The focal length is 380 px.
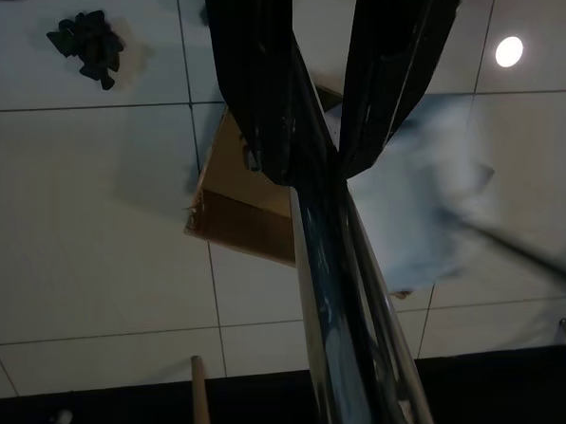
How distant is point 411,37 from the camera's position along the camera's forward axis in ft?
0.220

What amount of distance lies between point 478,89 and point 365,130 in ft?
2.486

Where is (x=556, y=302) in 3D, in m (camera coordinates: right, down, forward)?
(0.702, 0.232, 0.958)

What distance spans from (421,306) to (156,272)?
0.630m

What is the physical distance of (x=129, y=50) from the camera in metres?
0.626

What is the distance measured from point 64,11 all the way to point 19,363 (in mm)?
798

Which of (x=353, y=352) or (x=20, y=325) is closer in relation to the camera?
(x=353, y=352)

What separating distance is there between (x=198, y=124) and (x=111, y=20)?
0.690 feet

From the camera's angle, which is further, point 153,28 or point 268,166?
point 153,28

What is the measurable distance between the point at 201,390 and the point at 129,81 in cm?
67.6

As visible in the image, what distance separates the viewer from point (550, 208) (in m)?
0.843

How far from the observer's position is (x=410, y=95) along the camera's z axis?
0.256 feet

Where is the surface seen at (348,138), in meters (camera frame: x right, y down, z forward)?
(0.016, -0.019, 0.094)

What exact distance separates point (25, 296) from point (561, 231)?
48.08 inches

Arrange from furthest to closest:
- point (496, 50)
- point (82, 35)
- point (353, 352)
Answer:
point (496, 50) → point (82, 35) → point (353, 352)

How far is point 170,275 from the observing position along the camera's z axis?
82.3 centimetres

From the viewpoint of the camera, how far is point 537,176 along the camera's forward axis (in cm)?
81.1

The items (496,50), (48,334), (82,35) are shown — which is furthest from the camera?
(48,334)

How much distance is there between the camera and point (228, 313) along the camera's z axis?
0.883 meters

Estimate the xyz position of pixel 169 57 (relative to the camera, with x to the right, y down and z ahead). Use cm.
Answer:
(-19.4, -26.4, 63.9)

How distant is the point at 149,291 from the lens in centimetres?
83.4

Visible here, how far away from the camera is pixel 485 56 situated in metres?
0.701

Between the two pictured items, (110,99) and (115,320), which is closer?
(110,99)
